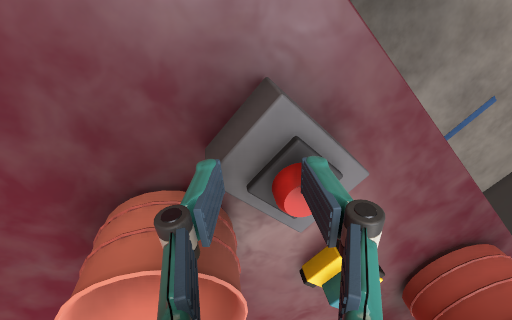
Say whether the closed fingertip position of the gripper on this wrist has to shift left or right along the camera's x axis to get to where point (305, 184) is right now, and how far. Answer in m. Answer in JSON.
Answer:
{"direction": "right", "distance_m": 0.023}

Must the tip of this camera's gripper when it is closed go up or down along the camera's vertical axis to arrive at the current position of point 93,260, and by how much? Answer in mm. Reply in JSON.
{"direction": "down", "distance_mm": 52}

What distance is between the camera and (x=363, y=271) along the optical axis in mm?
75

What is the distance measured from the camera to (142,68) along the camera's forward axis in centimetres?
16.1

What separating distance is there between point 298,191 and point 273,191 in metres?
0.019

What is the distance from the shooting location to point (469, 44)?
998 millimetres

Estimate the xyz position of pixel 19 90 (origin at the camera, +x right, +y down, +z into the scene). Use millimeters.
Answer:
(-151, -44, 155)

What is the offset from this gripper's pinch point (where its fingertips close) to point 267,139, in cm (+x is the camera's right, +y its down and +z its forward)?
(0.2, -2.8, 1.9)

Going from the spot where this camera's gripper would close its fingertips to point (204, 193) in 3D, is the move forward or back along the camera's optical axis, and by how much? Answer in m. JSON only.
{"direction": "back", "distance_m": 0.021}

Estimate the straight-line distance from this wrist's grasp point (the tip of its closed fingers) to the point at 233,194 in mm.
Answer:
44

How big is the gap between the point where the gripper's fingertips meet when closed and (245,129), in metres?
0.041

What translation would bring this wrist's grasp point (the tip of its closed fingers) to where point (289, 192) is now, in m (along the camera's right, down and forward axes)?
(0.015, 0.005, 0.012)

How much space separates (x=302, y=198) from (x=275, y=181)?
0.020m

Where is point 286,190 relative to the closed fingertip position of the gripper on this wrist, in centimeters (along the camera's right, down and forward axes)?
(1.4, 0.4, 1.4)

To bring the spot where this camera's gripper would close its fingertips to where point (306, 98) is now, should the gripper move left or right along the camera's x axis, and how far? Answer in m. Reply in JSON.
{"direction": "right", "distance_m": 0.035}

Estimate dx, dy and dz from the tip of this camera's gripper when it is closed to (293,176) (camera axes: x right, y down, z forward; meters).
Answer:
(0.018, -0.005, 0.014)

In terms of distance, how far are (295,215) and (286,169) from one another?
0.031 metres

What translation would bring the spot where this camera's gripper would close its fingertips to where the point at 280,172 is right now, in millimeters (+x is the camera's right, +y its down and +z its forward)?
(11, -7, 23)

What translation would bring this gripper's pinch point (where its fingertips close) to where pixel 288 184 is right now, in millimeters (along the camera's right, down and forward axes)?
(15, 0, 14)

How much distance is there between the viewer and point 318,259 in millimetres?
298
